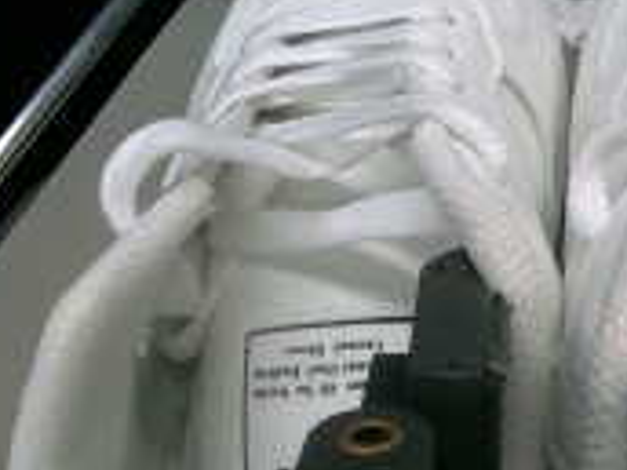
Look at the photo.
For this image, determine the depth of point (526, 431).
8.9 centimeters
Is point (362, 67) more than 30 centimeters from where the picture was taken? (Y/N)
N
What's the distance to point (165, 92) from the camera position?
33.2 centimeters
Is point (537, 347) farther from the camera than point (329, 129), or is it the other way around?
point (329, 129)
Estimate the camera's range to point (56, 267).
30.6 centimeters
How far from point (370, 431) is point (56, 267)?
25.1 centimeters
